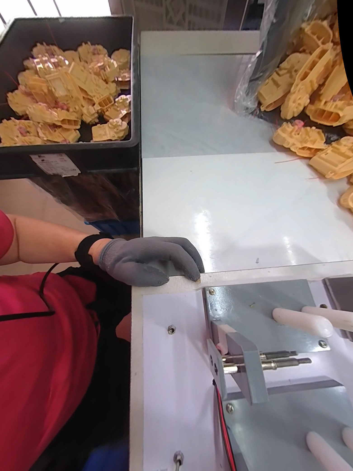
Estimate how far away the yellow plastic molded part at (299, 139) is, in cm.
33.6
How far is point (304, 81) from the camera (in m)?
0.298
